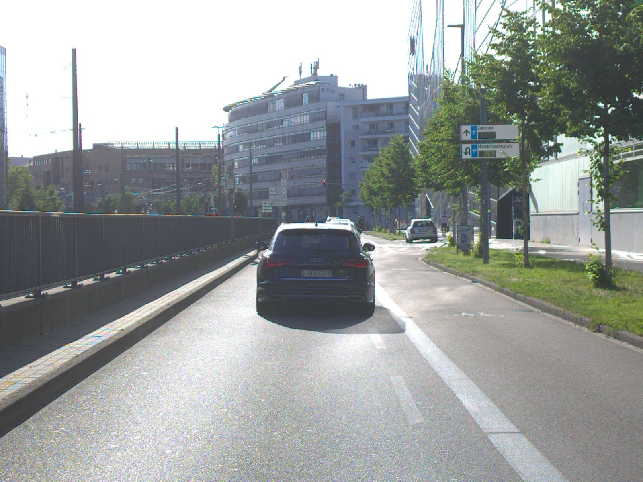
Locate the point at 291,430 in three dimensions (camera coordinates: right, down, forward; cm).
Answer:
(-22, 136, 994)

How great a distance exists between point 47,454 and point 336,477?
1980mm

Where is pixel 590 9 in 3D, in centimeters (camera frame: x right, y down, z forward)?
(501, -429, 2562)

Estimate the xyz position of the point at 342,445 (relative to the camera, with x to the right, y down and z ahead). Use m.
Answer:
(0.14, 1.38, 9.33)

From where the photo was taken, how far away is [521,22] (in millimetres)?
36578

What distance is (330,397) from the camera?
11.8 meters

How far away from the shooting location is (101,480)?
821cm

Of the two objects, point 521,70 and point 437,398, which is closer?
point 437,398

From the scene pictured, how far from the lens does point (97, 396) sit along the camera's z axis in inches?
464

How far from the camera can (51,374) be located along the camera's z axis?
475 inches

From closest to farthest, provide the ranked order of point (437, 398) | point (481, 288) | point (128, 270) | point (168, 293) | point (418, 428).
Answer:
1. point (418, 428)
2. point (437, 398)
3. point (128, 270)
4. point (168, 293)
5. point (481, 288)

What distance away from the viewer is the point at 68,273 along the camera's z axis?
17661 millimetres

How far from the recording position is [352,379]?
13.0 metres

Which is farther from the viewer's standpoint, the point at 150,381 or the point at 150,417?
the point at 150,381

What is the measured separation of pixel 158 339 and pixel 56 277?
1.50m

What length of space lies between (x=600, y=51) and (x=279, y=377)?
573 inches

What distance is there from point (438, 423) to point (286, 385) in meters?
2.56

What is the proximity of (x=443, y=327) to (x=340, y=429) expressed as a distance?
9.59 metres

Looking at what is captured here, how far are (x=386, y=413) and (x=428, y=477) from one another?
2.60 meters

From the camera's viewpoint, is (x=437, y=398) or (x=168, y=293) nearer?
(x=437, y=398)

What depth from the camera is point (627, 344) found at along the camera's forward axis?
1716cm

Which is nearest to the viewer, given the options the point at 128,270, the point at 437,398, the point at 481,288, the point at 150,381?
the point at 437,398

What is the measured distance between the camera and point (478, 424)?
1029cm
